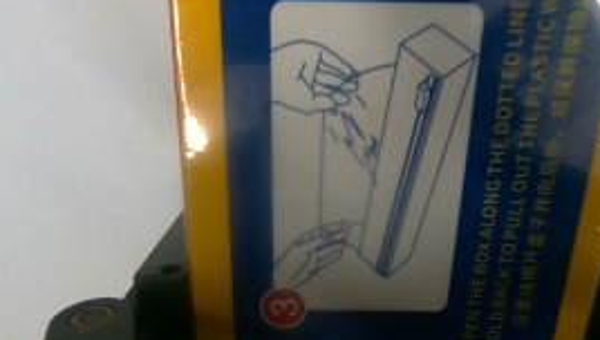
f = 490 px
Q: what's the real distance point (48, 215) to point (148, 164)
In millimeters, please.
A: 29 mm
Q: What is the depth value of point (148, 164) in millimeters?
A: 115 mm
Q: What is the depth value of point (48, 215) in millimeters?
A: 120 mm
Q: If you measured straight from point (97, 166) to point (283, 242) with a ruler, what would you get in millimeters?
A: 76 mm
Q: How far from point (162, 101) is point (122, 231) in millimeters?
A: 34 mm
